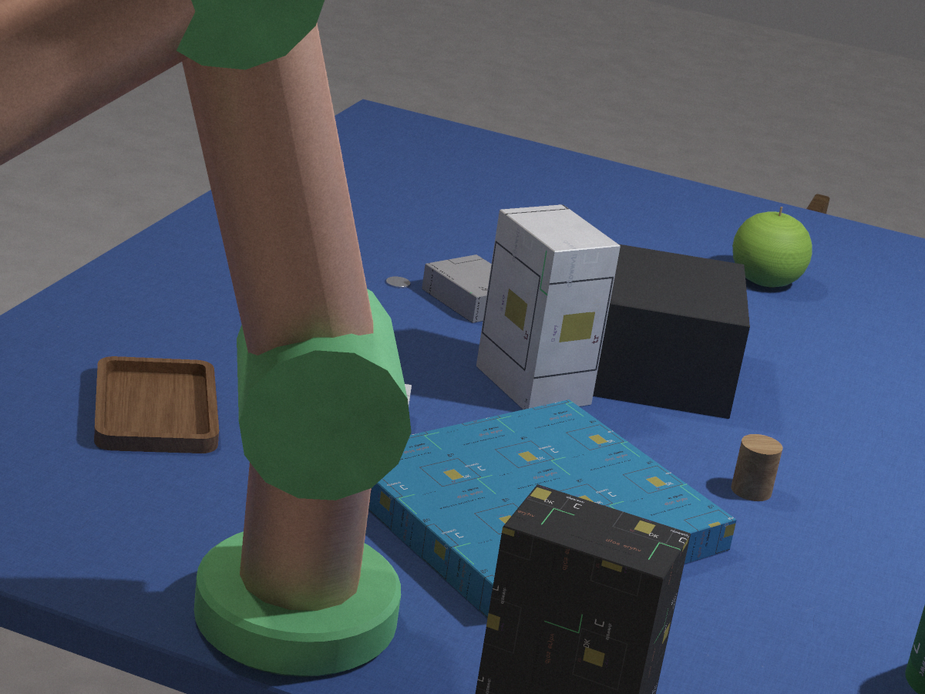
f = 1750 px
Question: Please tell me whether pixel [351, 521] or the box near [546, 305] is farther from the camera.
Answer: the box near [546, 305]

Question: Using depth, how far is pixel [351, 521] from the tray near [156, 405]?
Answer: 0.4 metres

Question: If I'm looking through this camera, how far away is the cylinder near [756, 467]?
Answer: 1.4 metres

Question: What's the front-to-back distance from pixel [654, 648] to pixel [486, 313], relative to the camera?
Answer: 0.5 metres

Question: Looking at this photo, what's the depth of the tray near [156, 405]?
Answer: 1.5 metres

